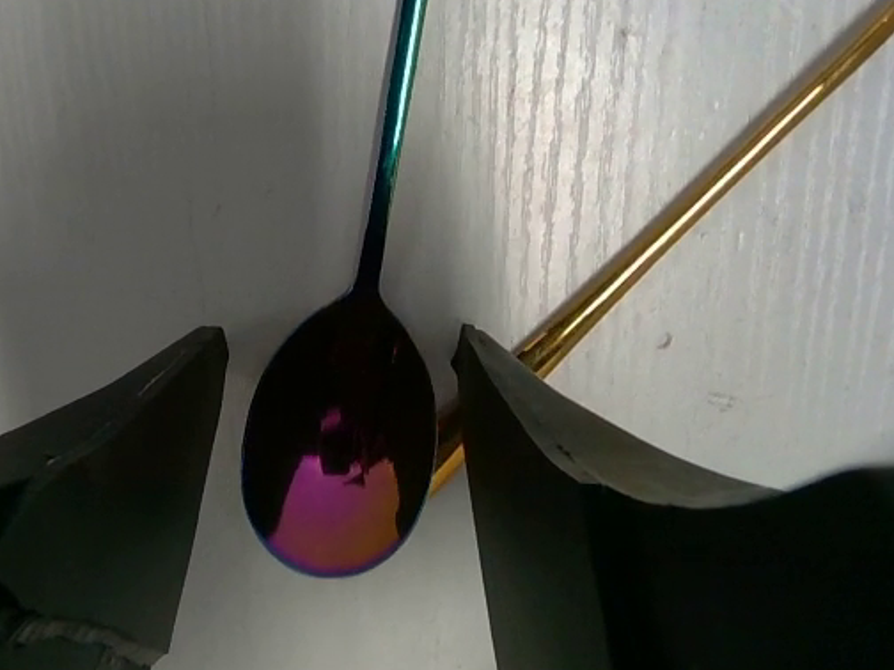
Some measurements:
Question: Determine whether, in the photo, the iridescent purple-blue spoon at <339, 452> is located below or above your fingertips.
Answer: below

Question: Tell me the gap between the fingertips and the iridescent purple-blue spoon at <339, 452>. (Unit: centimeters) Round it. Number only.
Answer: 2

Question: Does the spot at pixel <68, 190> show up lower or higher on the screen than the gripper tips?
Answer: higher

